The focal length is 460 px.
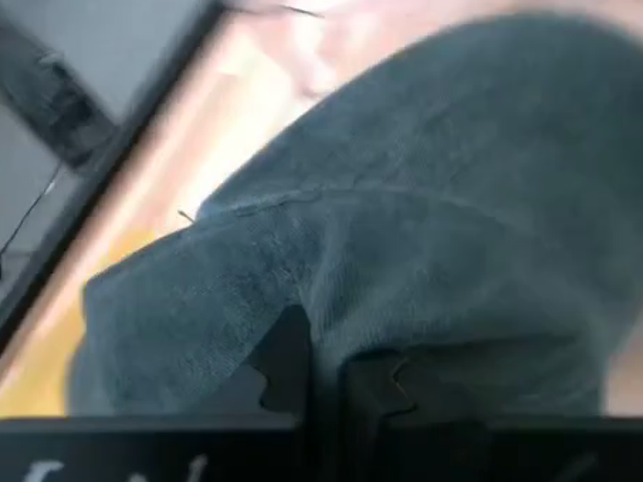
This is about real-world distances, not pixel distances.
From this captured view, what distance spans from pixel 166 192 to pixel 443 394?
0.375 meters

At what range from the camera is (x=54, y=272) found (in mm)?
409

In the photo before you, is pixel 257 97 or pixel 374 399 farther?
pixel 257 97

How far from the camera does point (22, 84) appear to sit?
122.9 cm

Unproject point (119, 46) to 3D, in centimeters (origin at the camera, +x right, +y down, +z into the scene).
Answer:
(-89.5, -86.7, 196.1)

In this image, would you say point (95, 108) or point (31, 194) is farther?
point (31, 194)

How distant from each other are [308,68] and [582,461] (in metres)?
0.400

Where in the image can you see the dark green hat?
[454, 233]

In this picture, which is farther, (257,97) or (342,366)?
(257,97)

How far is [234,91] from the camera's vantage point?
417mm

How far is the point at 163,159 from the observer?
41.6 cm

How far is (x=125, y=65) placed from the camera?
74.91 inches

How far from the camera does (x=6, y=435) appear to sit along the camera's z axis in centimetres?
3.2

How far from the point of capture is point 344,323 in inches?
3.69

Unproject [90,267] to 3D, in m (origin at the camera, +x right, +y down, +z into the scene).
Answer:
(-0.211, 0.024, 0.399)

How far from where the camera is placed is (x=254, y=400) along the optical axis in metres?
0.062

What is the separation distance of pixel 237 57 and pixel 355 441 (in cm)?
42.1

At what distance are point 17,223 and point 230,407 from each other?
6.641ft
